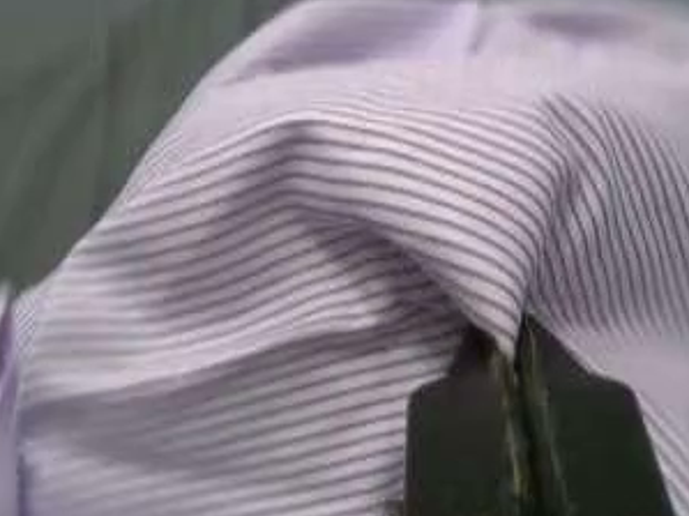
> Calculate the distance from the striped lilac shirt at 279,279 to the spot at 266,487. I need it in centimeters. No need to be exact.
3 cm
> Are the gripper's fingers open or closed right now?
The gripper is closed, with its fingertips pinched together.
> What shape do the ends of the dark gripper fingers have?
Tapered to a narrow tip
> the depth at the striped lilac shirt at 279,279 (centimeters)? No need to be exact.
16 cm
> Quick check: how far is the spot at 388,319 from the spot at 270,226 (centimeters)? No need to be exact.
3 cm
> what is distance of the spot at 86,475 to the camera
I need it in centimeters. No need to be exact.
16 cm
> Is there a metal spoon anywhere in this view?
No, there is no spoon in view.
